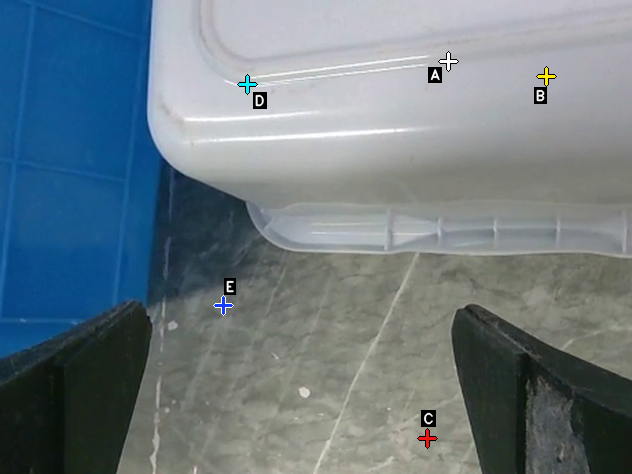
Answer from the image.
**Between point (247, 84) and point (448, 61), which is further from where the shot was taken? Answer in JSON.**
{"answer": "point (247, 84)"}

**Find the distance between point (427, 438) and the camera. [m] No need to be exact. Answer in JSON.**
{"answer_m": 0.30}

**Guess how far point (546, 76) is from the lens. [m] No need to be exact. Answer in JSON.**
{"answer_m": 0.15}

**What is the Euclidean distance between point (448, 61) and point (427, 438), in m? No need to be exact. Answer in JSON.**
{"answer_m": 0.22}

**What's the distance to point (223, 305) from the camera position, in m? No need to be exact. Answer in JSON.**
{"answer_m": 0.37}

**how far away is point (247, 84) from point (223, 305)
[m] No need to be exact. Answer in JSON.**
{"answer_m": 0.20}

